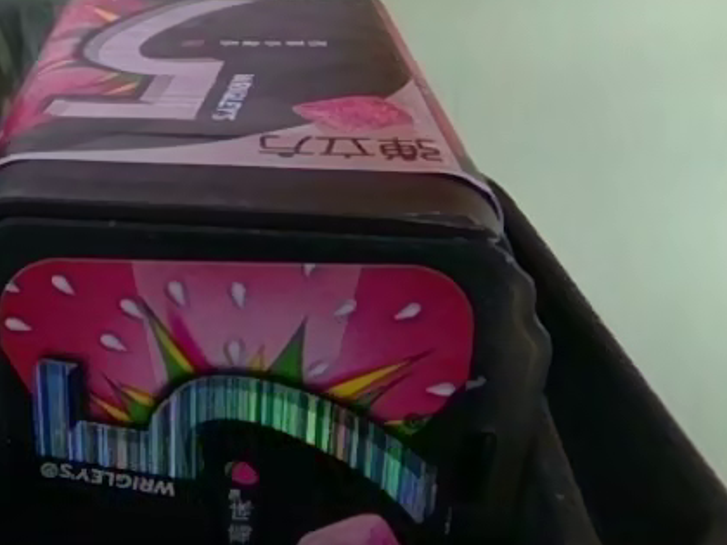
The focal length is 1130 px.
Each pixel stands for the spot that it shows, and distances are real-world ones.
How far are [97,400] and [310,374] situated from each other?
0.018 meters

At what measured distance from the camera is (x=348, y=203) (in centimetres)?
8.9

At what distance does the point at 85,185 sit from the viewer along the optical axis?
0.288 ft

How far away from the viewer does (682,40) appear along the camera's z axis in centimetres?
29.8

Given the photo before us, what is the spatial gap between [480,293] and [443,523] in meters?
0.021

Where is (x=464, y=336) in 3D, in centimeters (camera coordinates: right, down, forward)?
(0.7, 0.5, 9.1)

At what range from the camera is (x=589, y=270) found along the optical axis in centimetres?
31.7

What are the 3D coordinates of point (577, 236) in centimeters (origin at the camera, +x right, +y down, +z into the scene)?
(5.4, -1.0, 31.6)

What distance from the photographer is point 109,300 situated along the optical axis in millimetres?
88

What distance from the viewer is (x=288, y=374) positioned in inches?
3.60

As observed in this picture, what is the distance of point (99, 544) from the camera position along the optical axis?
0.097 metres

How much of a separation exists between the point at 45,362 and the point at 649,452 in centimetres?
5.1

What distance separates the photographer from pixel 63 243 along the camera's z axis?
0.085 metres

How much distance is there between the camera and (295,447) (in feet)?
0.309

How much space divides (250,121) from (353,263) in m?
0.022

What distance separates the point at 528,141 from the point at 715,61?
1.88 inches

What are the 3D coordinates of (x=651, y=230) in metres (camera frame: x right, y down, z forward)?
(0.070, -0.011, 0.310)
